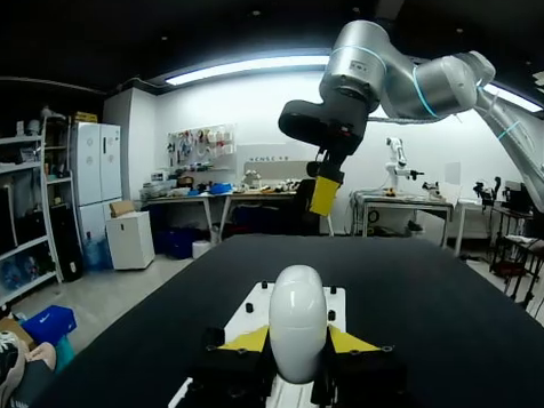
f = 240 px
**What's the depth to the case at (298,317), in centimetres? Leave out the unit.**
8.0

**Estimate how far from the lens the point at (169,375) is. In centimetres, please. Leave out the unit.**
20.2

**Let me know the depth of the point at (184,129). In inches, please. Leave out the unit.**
138.4

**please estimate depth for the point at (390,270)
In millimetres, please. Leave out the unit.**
476

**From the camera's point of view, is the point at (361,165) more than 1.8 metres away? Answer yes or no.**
Yes.

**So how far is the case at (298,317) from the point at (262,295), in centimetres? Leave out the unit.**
31.8

